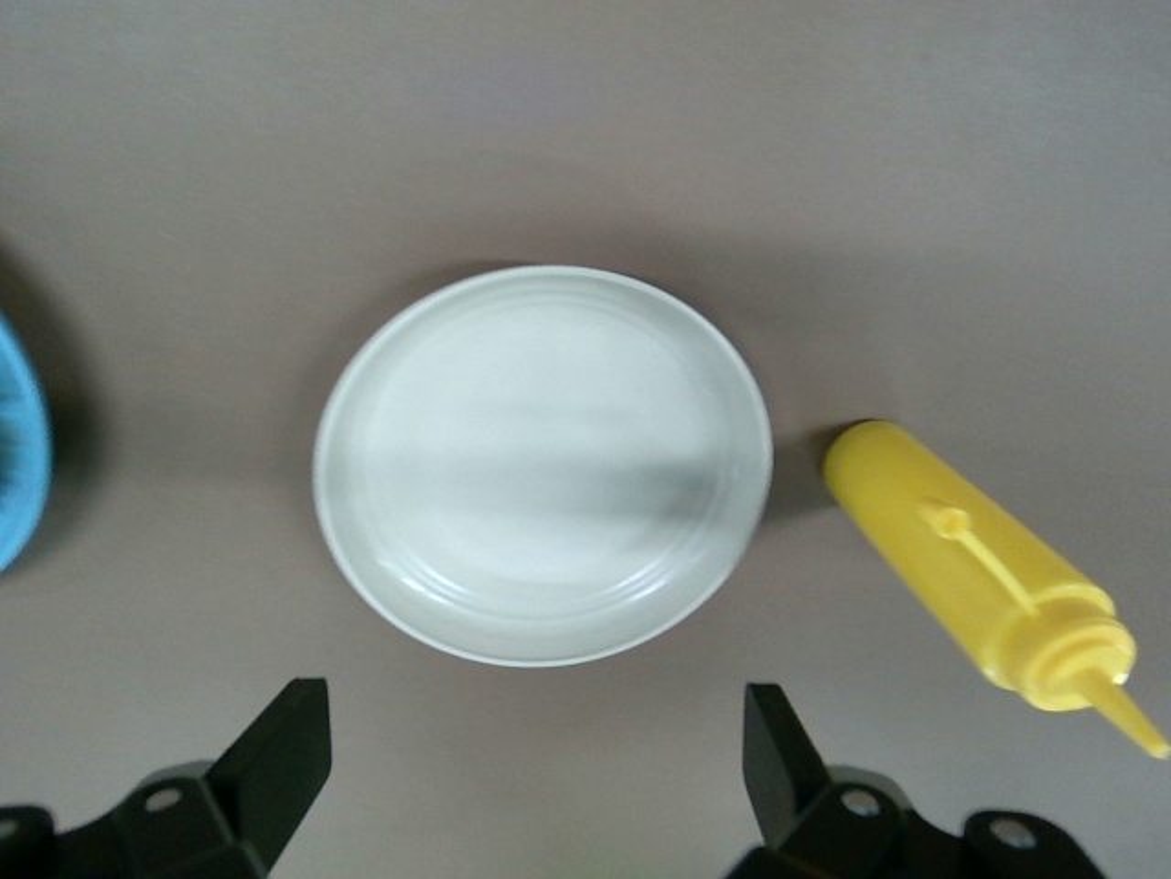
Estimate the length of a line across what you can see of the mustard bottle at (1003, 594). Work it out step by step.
Actual span ≈ 5.0 cm
Edges: (961, 647), (1046, 543)
Apparent span = √((1046 − 961)² + (647 − 543)²) = 134 px
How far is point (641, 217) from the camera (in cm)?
29.3
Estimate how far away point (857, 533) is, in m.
0.382
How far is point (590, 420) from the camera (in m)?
0.324
